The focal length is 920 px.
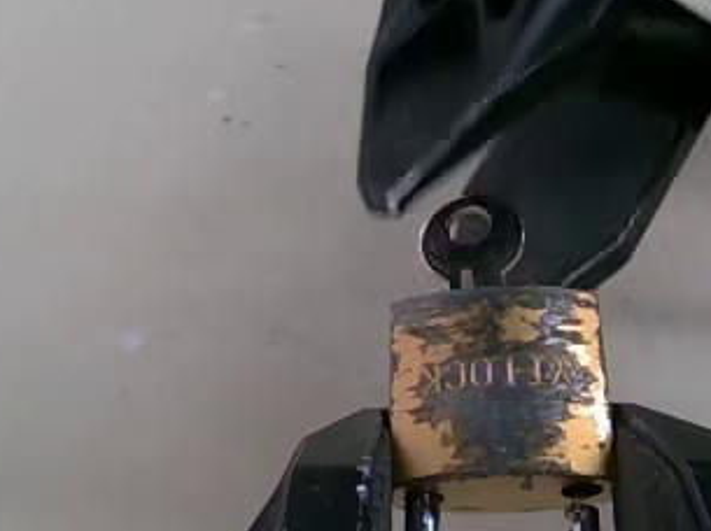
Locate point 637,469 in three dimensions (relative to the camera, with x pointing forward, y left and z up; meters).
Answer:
(0.086, -0.027, -0.020)

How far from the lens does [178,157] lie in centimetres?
24.8

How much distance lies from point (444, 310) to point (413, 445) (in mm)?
16

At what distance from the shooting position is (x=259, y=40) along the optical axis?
286mm

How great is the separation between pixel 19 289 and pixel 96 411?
0.134ft

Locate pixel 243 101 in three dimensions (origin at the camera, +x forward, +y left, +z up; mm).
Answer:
(265, 31, 45)

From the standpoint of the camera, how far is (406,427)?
9.6 cm

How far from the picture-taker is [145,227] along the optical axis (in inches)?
9.05

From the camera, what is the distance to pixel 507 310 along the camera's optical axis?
10.0cm

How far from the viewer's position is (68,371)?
7.82 inches

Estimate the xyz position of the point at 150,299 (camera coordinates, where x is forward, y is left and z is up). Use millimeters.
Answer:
(213, 46, -8)

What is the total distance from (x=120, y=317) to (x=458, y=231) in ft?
0.391

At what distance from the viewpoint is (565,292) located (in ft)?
0.331

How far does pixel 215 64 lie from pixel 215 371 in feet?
0.370

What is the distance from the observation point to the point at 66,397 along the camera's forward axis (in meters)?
0.194

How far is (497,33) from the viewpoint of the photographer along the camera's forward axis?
0.336ft
